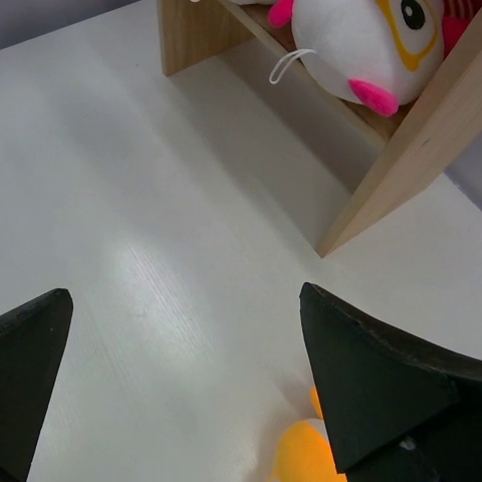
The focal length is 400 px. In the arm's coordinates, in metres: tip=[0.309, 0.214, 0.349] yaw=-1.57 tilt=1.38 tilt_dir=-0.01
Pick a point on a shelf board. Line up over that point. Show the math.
Shelf board: pixel (379, 130)
Where the gripper would land: (183, 404)
Offset right in the image ≈ 0.159 m
Offset up in the image ≈ 0.181 m
Image right, in the arm's axes = (cos(yaw), sin(yaw)) = (cos(-1.57), sin(-1.57)) = (0.001, -1.000)
Image up, in the arm's axes = (-sin(yaw), cos(yaw)) = (1.000, 0.001)
Move = offset right × image right + offset up × image up = 0.159 × (0.001, -1.000) + 0.181 × (1.000, 0.001) = (0.181, -0.159) m
Goal = tip + move = (0.309, 0.214) + (0.181, -0.159) = (0.490, 0.055) m
Distance to move = √(0.181² + (-0.159)²) = 0.241 m
Lined up already (within 0.02 m)? 0.241 ≥ 0.02, so no
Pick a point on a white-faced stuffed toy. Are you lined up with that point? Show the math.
White-faced stuffed toy: pixel (374, 52)
Where the gripper would land: (183, 404)
Offset right in the image ≈ 0.131 m
Offset up in the image ≈ 0.192 m
Image right, in the arm's axes = (cos(yaw), sin(yaw)) = (cos(-1.57), sin(-1.57)) = (0.001, -1.000)
Image up, in the arm's axes = (-sin(yaw), cos(yaw)) = (1.000, 0.001)
Move = offset right × image right + offset up × image up = 0.131 × (0.001, -1.000) + 0.192 × (1.000, 0.001) = (0.192, -0.131) m
Goal = tip + move = (0.309, 0.214) + (0.192, -0.131) = (0.501, 0.083) m
Distance to move = √(0.192² + (-0.131)²) = 0.232 m
Lined up (within 0.02 m)? 0.232 ≥ 0.02, so no
